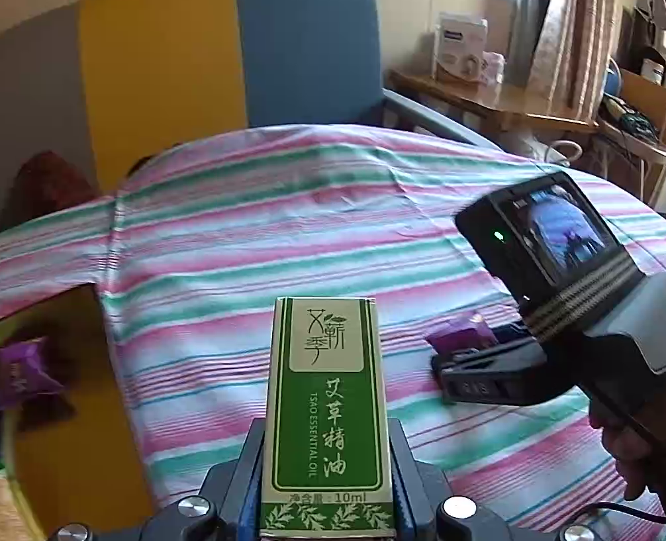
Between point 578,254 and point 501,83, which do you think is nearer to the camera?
point 578,254

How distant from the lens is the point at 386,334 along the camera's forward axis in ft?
1.033

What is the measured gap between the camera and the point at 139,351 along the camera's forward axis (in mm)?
285

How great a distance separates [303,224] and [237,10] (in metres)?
0.716

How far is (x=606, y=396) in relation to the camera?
14.1 centimetres

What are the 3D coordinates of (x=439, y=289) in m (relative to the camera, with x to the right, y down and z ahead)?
(0.098, 0.016, 0.368)

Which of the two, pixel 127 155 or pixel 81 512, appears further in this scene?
pixel 127 155

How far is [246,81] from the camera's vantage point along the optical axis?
0.888 m

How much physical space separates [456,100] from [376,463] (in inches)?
44.17

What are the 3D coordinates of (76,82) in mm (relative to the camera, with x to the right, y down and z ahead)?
(-580, -456, 737)

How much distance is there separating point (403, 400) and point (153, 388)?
17.3 cm

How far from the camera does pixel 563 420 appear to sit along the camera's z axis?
0.814 ft

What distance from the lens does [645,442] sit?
148 mm

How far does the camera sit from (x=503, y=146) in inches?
44.57

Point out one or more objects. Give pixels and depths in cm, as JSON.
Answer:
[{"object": "green carton", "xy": [326, 422], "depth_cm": 9.4}, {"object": "striped tabletop", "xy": [268, 230], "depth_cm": 43.1}]

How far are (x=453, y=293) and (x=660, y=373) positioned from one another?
24.9cm

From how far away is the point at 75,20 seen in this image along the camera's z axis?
2.242 ft

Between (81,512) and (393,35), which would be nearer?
(81,512)
